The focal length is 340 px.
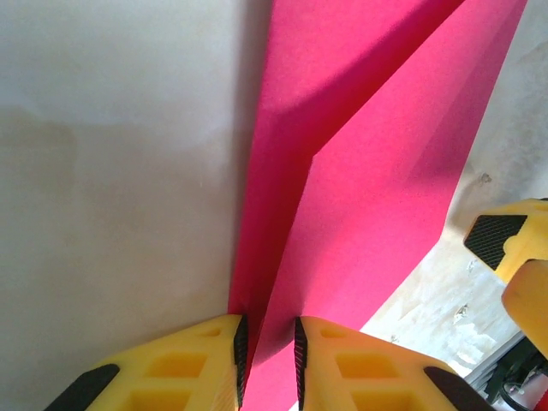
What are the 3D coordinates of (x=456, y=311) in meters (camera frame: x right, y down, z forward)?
(0.106, 0.058, 0.187)

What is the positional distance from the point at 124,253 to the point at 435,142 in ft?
0.303

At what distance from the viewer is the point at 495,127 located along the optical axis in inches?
4.80

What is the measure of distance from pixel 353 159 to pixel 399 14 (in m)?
0.033

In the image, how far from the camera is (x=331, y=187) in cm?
8.4

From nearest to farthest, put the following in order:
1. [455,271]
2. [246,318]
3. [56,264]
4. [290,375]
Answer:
[56,264], [246,318], [290,375], [455,271]

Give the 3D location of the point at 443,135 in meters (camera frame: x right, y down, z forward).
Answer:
(0.054, -0.023, 0.104)

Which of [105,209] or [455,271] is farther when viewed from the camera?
[455,271]

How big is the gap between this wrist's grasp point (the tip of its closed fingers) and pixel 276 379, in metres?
0.024

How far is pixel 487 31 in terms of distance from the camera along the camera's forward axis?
9.3 cm

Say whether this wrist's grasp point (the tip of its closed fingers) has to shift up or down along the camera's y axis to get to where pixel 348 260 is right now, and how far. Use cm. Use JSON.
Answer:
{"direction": "up", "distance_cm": 1.8}

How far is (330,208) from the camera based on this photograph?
0.087m

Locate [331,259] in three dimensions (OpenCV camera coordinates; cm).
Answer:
(1.8, 1.4, 9.7)

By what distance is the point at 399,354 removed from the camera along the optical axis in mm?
68

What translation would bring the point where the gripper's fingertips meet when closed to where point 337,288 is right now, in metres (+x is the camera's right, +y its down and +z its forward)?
(0.021, -0.009, 0.012)

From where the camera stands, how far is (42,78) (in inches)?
1.88

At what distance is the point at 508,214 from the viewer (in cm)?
12.2

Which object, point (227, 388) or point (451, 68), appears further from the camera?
point (451, 68)

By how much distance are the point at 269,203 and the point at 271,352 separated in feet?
0.156

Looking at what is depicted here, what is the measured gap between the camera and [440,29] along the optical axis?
8.2 cm

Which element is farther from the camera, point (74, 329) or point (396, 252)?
point (396, 252)

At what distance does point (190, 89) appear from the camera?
0.059 metres

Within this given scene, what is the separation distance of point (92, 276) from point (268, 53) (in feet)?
0.178

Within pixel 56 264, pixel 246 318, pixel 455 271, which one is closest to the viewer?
pixel 56 264

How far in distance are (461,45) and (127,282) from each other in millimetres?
102

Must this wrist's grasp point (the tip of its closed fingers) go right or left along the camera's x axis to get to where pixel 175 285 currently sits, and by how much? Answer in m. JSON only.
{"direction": "left", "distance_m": 0.022}

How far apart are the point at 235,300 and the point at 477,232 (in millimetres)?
98
